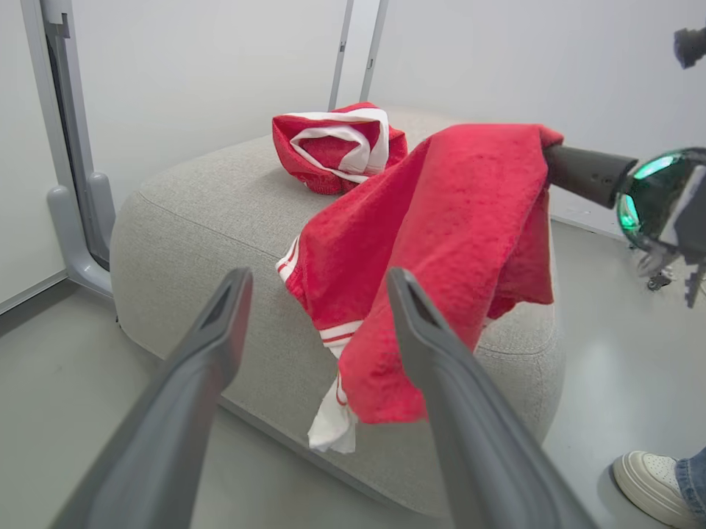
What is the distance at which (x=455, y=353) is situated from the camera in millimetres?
75

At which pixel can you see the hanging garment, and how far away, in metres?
(448,234), 0.177 metres

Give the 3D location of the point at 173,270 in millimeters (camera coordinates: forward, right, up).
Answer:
(398, -206, -6)

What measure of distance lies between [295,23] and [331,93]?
1.364 feet

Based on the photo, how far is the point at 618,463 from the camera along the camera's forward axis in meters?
0.602

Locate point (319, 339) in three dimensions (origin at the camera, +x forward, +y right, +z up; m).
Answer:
(0.349, -0.033, -0.072)

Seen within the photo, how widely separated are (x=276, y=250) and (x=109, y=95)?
19.91 inches

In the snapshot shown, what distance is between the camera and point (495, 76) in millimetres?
1205

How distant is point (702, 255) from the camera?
13.1 centimetres

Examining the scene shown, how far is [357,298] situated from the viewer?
10.99 inches

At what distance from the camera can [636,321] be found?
100.2 cm

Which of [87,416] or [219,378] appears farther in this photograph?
[87,416]

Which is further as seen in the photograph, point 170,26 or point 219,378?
point 170,26

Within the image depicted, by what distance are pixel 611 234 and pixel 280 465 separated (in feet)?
4.740

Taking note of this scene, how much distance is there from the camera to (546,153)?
18.4 cm

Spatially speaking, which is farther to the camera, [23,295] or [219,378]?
[23,295]

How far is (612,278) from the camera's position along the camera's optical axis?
118.3 centimetres

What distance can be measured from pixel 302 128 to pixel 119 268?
11.84 inches
